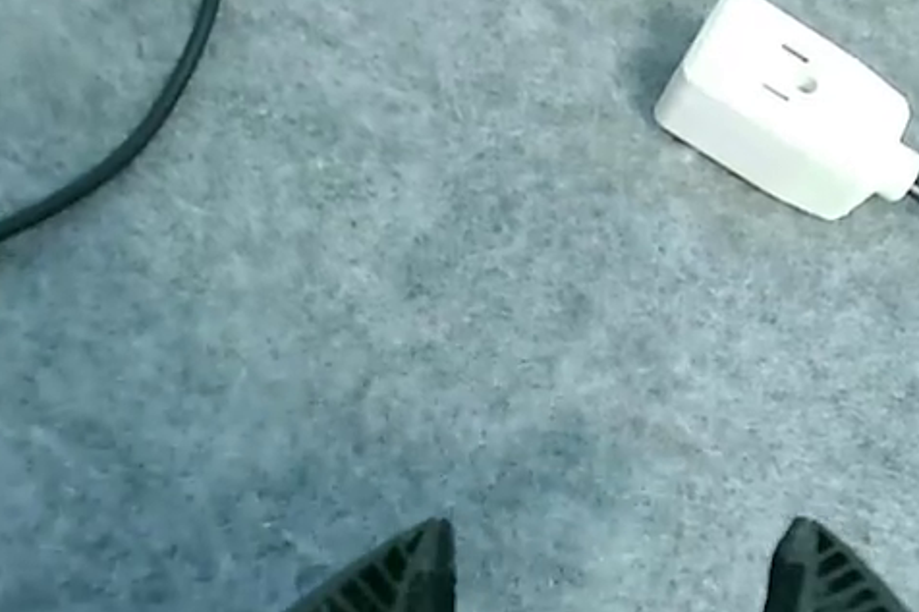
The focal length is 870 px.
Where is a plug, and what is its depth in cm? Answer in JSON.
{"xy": [771, 99], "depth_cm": 18.8}
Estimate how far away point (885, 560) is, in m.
0.174
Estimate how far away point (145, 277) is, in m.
0.167
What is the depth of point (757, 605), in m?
0.167
